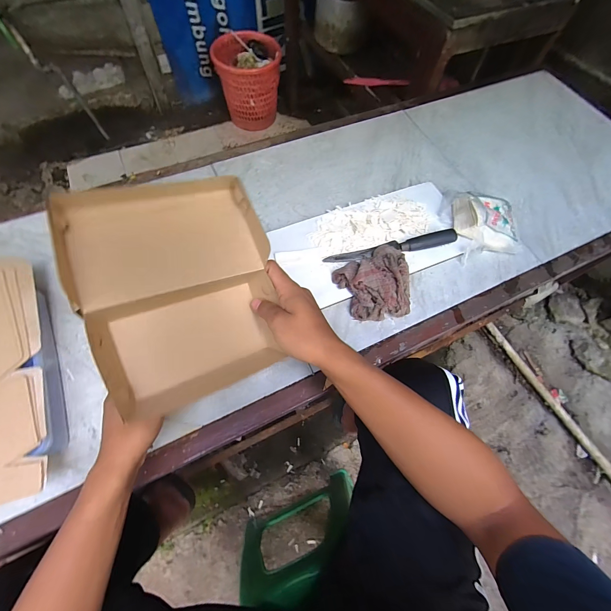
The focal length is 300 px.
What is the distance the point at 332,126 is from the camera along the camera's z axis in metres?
0.708

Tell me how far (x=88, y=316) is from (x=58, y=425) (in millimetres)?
254

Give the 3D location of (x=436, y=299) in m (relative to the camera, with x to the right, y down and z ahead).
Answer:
(0.234, -0.010, 0.530)

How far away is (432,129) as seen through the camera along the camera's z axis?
2.347 feet

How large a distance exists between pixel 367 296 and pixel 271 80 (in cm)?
134.3

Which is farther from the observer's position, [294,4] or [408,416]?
[294,4]

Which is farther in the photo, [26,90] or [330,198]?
[26,90]

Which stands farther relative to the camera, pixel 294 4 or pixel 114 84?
pixel 114 84

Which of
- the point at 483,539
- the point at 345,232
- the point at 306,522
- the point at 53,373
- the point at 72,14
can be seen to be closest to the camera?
the point at 483,539

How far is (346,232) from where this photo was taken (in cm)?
56.1

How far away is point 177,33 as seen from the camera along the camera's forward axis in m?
1.335

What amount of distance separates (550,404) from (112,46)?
2335mm

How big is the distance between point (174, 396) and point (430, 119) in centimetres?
82.0

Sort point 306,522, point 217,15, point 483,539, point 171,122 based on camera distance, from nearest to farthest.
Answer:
1. point 483,539
2. point 306,522
3. point 217,15
4. point 171,122

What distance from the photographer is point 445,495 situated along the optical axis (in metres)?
0.321

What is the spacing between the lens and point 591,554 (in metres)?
0.915

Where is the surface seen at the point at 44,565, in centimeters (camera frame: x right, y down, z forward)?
(-23.1, 23.0, 26.3)

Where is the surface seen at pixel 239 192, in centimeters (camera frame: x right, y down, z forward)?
(-7.7, -13.1, 34.3)

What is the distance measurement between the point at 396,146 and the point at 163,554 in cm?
126.0

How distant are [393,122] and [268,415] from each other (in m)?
0.714

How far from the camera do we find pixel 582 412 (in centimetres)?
113.4

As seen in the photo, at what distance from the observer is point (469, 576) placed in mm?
364

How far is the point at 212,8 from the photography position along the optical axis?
4.345 feet
